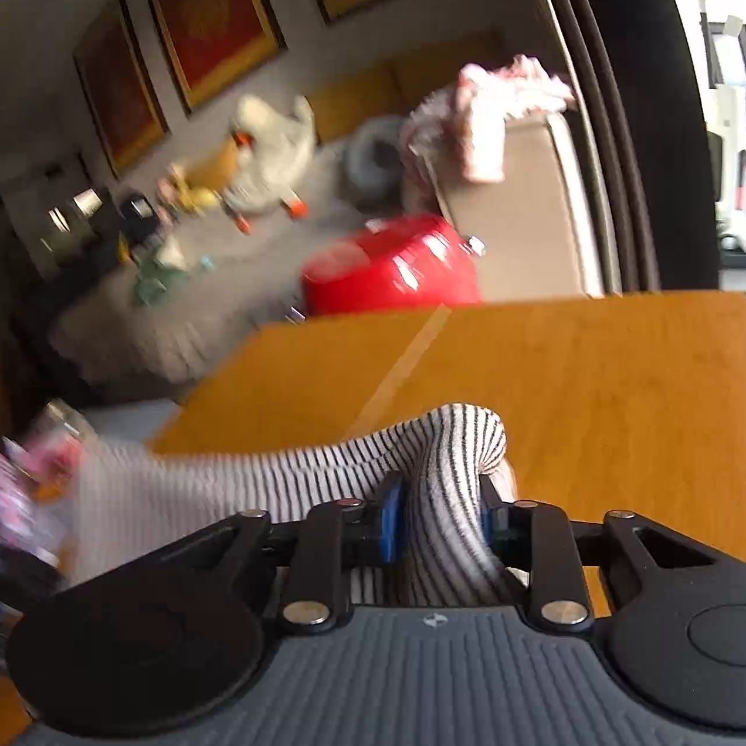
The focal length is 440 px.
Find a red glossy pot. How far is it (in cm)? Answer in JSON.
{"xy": [415, 260], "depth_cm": 53.1}
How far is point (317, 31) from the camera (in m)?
1.266
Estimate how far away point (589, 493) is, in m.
0.194
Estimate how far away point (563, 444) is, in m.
0.224
